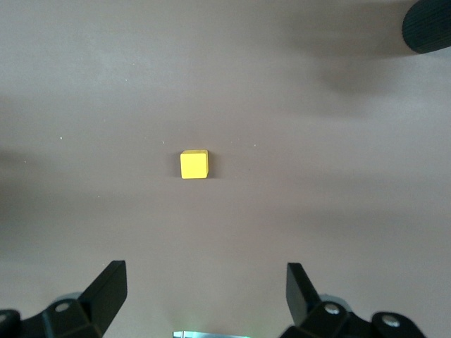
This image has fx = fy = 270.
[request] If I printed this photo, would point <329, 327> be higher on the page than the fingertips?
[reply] no
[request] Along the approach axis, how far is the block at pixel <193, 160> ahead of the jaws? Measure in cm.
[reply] 37.2 cm
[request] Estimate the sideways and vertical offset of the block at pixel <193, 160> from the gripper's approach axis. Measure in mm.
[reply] left: 51 mm, up: 36 mm
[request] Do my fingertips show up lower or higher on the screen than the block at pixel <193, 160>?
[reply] lower
